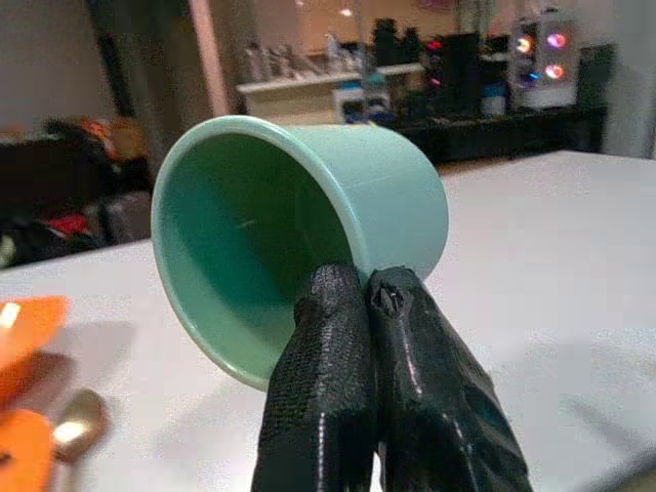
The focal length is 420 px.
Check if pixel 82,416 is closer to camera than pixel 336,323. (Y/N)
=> N.
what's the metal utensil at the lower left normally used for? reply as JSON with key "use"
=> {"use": "scooping, stirring or eating food"}
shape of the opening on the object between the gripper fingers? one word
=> round
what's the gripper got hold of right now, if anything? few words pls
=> rim of a light green cup
